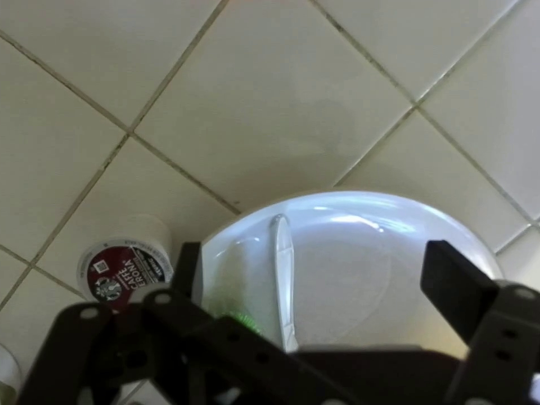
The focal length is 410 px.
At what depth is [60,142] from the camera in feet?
0.741

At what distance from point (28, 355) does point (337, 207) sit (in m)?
0.238

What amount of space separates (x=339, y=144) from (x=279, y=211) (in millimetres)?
52

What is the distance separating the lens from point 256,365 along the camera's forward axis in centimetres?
8.3

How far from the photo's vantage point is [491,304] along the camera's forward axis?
0.125m

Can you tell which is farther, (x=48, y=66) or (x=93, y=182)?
(x=93, y=182)

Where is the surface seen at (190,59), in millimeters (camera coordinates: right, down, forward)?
(-42, -75, 215)

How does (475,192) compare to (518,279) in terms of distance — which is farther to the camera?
(518,279)

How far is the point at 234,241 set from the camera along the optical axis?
0.790 ft

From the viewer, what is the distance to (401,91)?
0.757ft

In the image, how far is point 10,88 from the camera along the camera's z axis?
0.212 meters

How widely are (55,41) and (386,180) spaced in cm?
19.8

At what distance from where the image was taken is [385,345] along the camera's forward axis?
0.956ft

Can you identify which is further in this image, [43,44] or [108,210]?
[108,210]

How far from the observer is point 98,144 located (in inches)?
8.99

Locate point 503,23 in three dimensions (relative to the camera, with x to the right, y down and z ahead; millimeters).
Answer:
(118, -91, 220)

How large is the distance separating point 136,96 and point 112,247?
0.082 meters
